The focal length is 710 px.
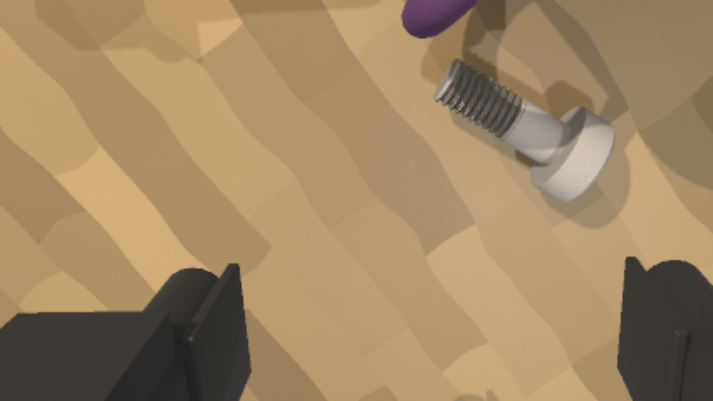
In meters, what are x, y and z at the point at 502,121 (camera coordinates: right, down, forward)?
(0.046, -0.025, 0.222)

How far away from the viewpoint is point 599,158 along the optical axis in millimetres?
216

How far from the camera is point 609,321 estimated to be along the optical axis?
0.265m

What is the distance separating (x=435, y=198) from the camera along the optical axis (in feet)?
0.829

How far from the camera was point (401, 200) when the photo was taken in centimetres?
25.4

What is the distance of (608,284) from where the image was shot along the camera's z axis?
261mm

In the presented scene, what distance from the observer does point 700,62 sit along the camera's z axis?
23.4 cm

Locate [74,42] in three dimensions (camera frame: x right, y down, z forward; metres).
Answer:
(-0.092, -0.052, 0.241)

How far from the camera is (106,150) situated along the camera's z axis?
25.2 centimetres

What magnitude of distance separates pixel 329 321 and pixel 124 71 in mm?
114

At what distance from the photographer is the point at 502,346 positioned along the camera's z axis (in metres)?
0.270

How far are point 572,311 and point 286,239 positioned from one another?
0.112 meters

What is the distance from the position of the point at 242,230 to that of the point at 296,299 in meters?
0.033

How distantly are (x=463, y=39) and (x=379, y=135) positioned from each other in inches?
1.70
